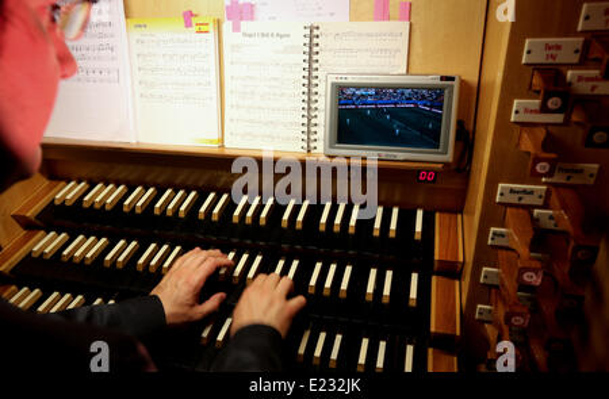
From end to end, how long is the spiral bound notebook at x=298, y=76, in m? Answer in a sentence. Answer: In the real world, the longest dimension of the spiral bound notebook at x=298, y=76 is about 0.45 m.
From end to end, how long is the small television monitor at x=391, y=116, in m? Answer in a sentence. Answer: In the real world, the longest dimension of the small television monitor at x=391, y=116 is about 0.27 m.
